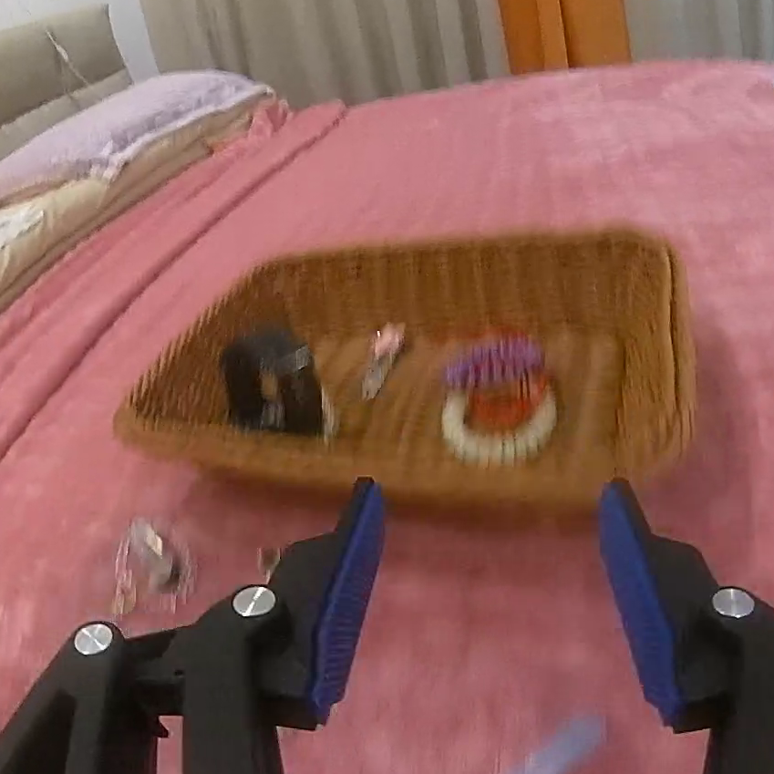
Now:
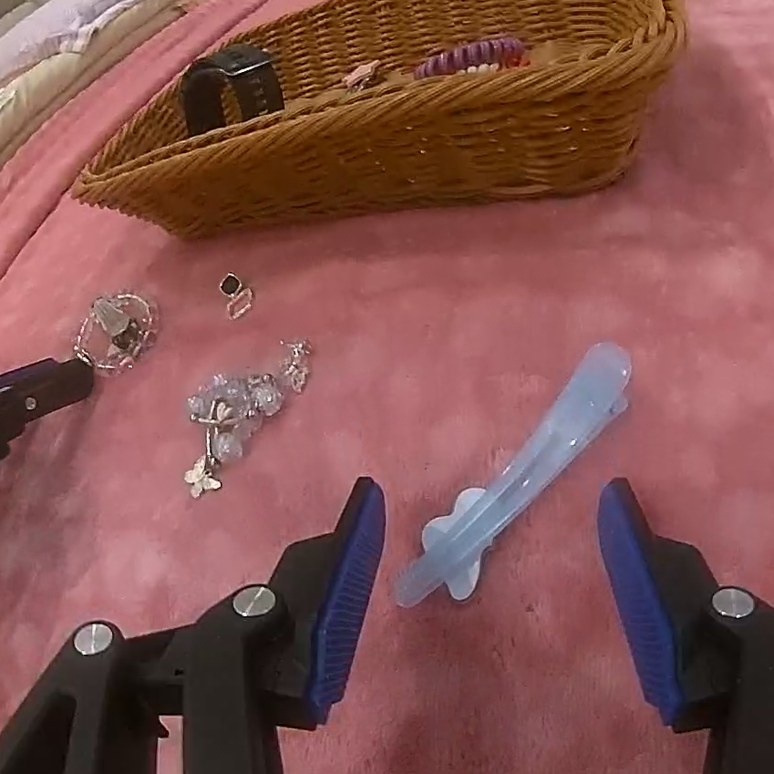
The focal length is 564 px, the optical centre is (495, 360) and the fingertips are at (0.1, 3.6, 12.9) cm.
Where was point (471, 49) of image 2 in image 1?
[495, 352]
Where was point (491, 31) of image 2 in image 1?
[513, 309]
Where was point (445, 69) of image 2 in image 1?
[470, 381]
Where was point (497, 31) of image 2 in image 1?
[518, 311]
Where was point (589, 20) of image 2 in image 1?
[605, 314]
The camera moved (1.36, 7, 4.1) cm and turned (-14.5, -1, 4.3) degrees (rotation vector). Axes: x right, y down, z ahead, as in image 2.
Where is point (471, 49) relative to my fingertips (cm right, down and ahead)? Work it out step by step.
In image 1: (495, 352)
Lens distortion: too large to triangulate
Estimated depth ≈ 21.5 cm
Right of the camera ≈ -1.0 cm
Down from the camera ≈ -13.3 cm
Offset = (right, down, depth) - fingertips = (-1.0, -13.3, 21.5) - (0.1, 3.6, 12.9) = (-1.1, -16.9, 8.6) cm
Between the fingers? no
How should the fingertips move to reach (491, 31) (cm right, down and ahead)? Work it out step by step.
In image 1: (513, 309)
Lens distortion: too large to triangulate
Estimated depth ≈ 27.5 cm
Right of the camera ≈ -0.2 cm
Down from the camera ≈ -18.3 cm
Offset = (right, down, depth) - fingertips = (-0.2, -18.3, 27.5) - (0.1, 3.6, 12.9) = (-0.3, -21.9, 14.6) cm
Between the fingers? no
